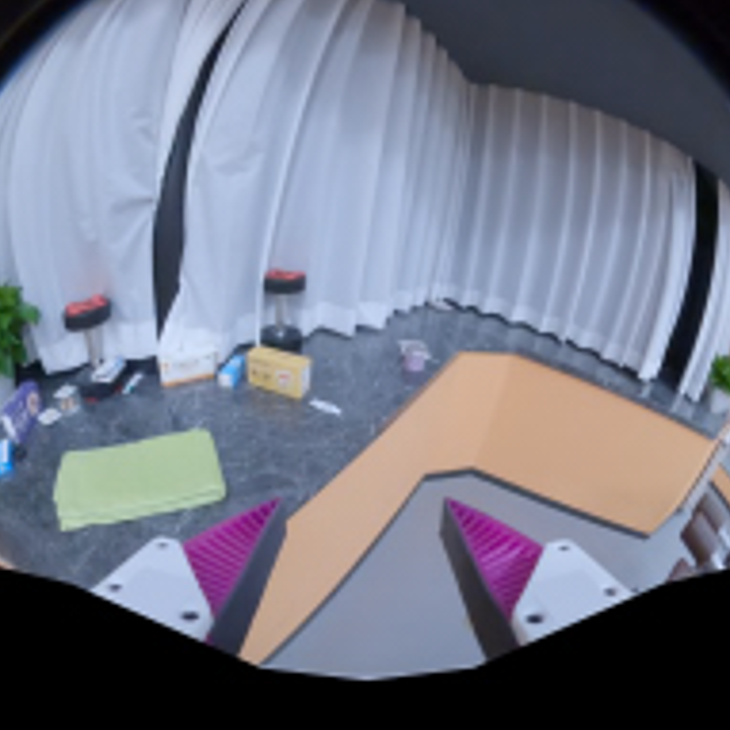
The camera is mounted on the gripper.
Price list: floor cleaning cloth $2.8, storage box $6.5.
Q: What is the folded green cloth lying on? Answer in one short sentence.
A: It is lying on the dark grey marbled floor.
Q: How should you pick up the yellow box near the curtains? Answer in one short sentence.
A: Grip it gently by two opposite sides so that you don't crush it, then lift it straight up.
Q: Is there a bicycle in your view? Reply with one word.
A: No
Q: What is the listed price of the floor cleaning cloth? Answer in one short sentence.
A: The floor cleaning cloth is listed at $2.8.
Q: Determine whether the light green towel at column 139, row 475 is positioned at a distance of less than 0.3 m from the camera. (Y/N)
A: N
